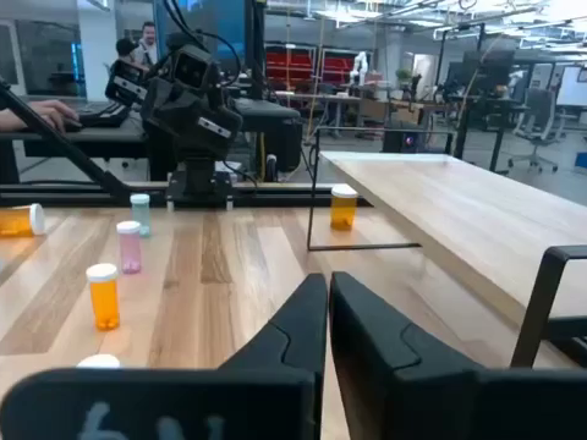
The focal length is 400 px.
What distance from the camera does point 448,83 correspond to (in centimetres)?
388.9

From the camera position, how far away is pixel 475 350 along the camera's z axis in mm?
393

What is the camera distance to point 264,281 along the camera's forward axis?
1.620ft

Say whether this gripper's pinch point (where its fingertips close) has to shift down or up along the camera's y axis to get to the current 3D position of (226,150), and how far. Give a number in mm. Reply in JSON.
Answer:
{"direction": "up", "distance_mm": 118}

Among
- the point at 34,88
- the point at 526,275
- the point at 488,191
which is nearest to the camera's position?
the point at 526,275

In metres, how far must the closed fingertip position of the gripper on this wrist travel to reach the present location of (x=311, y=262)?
0.447

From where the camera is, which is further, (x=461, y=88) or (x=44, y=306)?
(x=461, y=88)

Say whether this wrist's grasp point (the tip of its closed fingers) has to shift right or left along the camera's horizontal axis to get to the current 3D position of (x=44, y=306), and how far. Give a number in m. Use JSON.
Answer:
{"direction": "left", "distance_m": 0.272}

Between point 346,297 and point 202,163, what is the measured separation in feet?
2.193

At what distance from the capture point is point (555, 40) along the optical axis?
13.113 feet

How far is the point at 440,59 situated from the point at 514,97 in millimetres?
933

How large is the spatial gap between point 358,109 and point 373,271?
3.622 meters

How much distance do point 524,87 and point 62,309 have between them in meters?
4.703

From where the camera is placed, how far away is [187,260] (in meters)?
0.533

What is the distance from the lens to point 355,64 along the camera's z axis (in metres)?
3.850

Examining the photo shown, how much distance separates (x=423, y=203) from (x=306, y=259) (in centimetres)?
24.7

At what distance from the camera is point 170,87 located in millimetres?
521

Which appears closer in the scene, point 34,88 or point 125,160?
point 125,160

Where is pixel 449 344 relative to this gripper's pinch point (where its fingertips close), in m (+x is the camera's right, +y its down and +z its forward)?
(0.148, 0.107, 0.292)

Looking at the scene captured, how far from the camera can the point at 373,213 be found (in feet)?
2.536

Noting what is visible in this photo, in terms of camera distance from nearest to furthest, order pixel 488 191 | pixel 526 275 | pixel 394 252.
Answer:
pixel 526 275, pixel 488 191, pixel 394 252

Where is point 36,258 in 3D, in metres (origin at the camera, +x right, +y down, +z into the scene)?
(-0.336, 0.050, 0.511)

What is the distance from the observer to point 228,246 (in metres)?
0.588

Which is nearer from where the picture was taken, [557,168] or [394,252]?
[394,252]

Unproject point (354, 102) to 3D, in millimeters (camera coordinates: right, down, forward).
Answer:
(587, -1146, 3861)

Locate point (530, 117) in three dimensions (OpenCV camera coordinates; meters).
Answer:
(2.482, -1.071, 4.145)

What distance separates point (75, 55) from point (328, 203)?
387.1 cm
